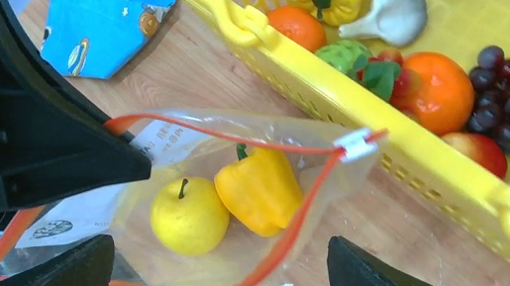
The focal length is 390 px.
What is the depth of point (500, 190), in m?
0.15
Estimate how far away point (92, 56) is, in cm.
49.1
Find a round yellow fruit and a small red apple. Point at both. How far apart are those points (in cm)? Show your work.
Round yellow fruit: pixel (189, 214), depth: about 36.3 cm
Small red apple: pixel (479, 148), depth: about 31.1 cm
Offset in the image plane: about 24.8 cm
Depth offset = 36.3 - 31.1 = 5.2 cm
Distance = sqrt(offset in the image plane^2 + depth offset^2) = sqrt(24.8^2 + 5.2^2) = 25.3 cm
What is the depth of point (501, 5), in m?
0.38
